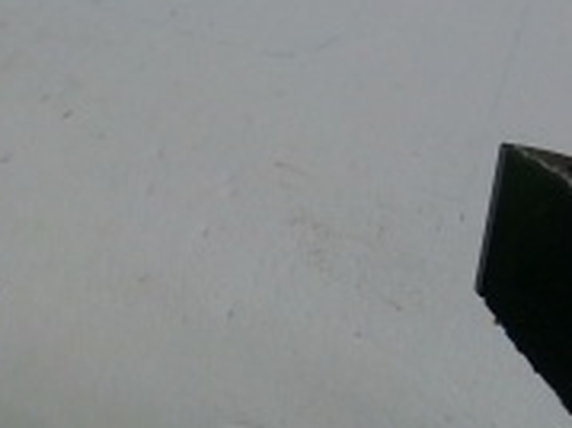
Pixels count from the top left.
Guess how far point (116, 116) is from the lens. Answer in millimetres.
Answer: 263 millimetres
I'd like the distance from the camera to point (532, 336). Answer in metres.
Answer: 0.106 metres
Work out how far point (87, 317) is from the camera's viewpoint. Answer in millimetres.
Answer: 197 millimetres
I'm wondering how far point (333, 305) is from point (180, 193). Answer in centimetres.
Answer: 6.6 centimetres
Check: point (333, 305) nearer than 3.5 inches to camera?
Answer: No
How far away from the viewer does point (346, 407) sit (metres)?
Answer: 0.189 metres
